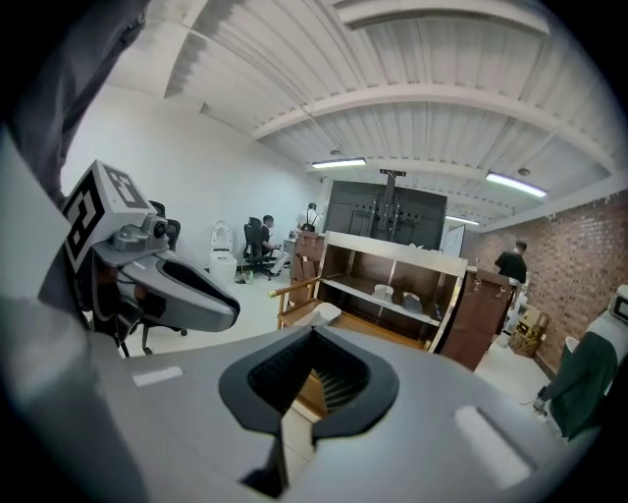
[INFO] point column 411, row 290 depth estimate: 3.1 ft.
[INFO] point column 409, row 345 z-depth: 1.8 ft.
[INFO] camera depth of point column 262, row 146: 8.8 ft.
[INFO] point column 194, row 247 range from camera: 6.8 ft.
